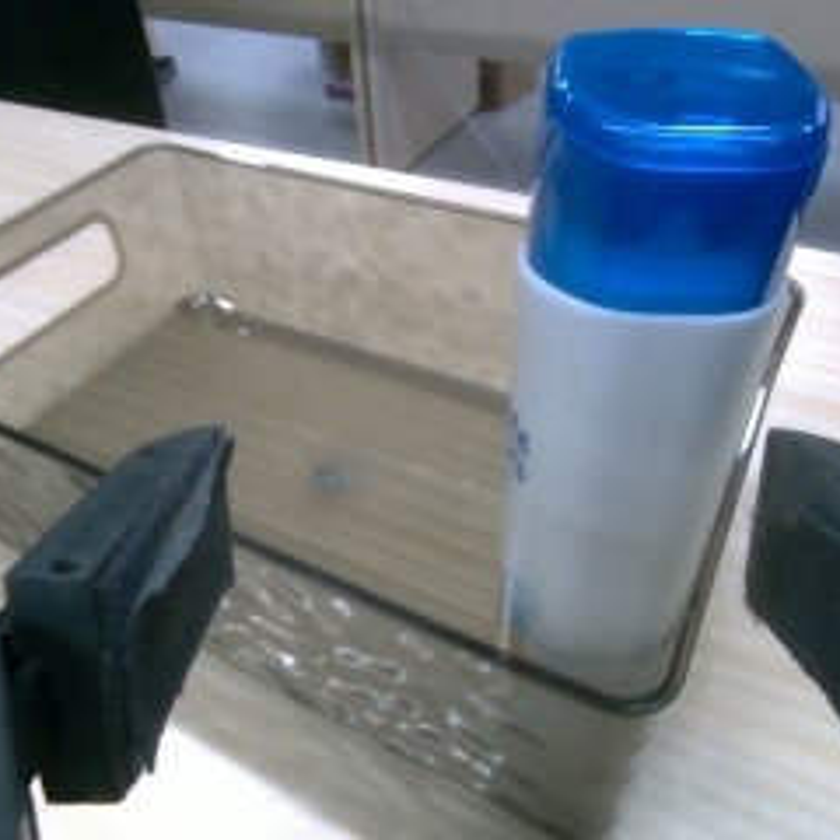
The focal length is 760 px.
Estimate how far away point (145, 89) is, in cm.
119.0
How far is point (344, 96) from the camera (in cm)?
214.5
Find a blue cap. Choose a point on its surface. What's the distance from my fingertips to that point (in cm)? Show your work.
Where the fingertips would meet: pixel (478, 464), depth: about 11.2 cm
Blue cap: pixel (684, 110), depth: about 8.4 cm
Ahead = object depth - fingertip depth = 8.4 - 11.2 = -2.8 cm
Right of the fingertips: about 2.1 cm
Down from the fingertips: about -4.1 cm
Straight-line distance = sqrt(ahead^2 + right^2 + down^2) = sqrt((-2.8)^2 + 2.1^2 + (-4.1)^2) = 5.4 cm
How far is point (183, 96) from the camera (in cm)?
224.7
